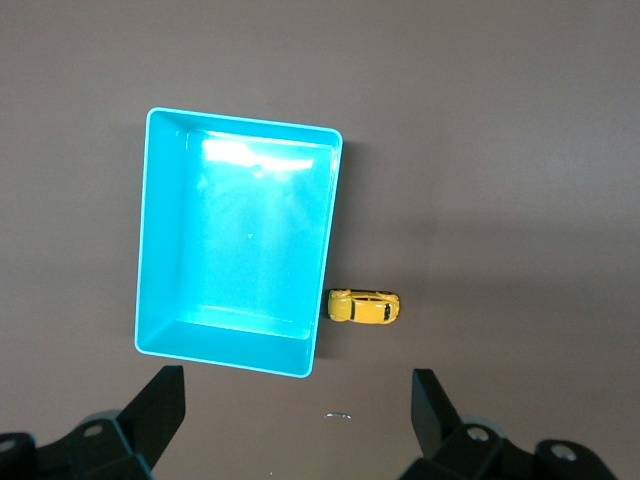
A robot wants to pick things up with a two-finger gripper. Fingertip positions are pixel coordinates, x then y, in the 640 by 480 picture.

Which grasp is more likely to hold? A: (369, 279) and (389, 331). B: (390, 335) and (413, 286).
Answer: A

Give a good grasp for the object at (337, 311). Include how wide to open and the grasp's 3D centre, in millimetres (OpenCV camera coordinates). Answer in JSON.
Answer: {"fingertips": [[360, 279], [372, 329]], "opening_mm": 80, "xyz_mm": [66, 91, 587]}

